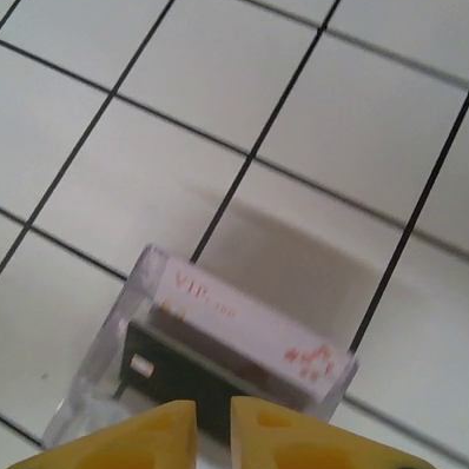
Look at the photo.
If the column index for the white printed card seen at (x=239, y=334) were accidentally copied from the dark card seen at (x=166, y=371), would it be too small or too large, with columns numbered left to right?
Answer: too small
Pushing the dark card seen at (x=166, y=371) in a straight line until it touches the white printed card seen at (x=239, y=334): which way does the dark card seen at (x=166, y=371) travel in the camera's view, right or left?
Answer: right
